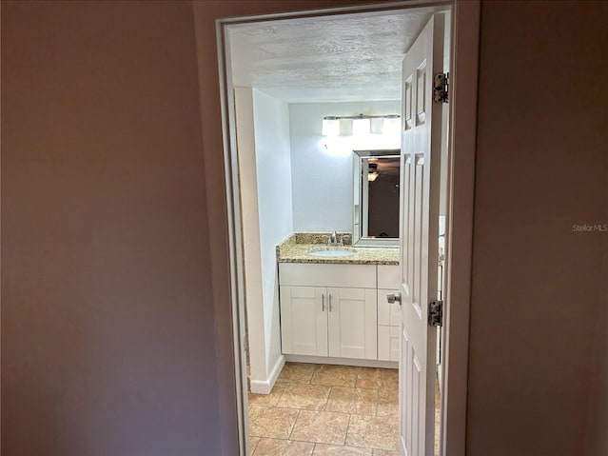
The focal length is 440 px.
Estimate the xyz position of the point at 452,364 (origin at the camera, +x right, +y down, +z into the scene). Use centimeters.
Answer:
(45, 41, 133)

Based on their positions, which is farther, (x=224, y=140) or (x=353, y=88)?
(x=353, y=88)

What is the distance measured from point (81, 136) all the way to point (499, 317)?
1413 millimetres

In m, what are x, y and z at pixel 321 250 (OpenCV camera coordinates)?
(0.14, 0.19, 3.58)

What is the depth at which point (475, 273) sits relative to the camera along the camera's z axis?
1.27 meters

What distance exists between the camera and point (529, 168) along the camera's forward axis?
1.20 metres

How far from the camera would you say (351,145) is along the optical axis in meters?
3.58

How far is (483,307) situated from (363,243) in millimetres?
2366

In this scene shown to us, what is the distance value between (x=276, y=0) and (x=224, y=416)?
133 centimetres

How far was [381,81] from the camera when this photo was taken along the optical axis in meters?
2.54

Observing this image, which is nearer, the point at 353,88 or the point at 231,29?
the point at 231,29

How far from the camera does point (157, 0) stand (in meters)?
1.29

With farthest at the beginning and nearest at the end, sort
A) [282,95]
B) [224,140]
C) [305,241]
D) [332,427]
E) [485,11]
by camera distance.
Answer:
[305,241] > [282,95] > [332,427] > [224,140] > [485,11]

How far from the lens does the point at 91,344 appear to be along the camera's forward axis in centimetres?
155

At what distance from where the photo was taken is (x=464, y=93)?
46.6 inches

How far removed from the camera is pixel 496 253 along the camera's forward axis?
1.25m

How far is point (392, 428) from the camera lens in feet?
8.50

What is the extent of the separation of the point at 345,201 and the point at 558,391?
8.31 ft

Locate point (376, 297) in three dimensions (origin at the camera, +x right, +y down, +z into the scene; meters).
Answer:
(0.52, 0.50, 3.15)

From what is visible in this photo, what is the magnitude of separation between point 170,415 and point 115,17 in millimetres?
1324

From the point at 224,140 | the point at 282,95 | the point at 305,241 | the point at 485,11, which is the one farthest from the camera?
the point at 305,241

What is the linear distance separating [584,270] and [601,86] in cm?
50

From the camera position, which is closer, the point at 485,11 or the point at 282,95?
the point at 485,11
